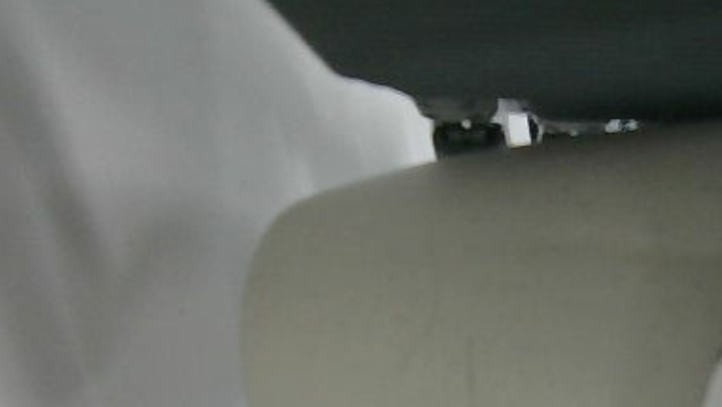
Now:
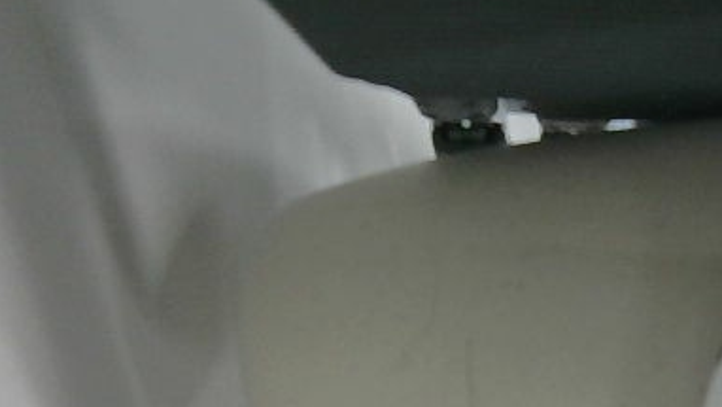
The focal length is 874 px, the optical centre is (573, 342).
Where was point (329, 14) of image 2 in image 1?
on the gripper
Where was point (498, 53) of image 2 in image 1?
on the gripper
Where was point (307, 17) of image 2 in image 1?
on the gripper
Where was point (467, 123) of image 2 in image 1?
on the gripper
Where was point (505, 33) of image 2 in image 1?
on the gripper
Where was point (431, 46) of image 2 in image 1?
on the gripper
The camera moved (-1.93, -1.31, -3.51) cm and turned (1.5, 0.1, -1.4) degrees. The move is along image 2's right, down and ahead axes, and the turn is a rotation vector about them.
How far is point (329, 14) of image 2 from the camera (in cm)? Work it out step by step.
Same point in image 1: it moves with the camera, so can't triangulate
Depth by eye ≈ 8.4 cm
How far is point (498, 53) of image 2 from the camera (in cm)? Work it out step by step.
Same point in image 1: it moves with the camera, so can't triangulate
Depth by eye ≈ 8.9 cm
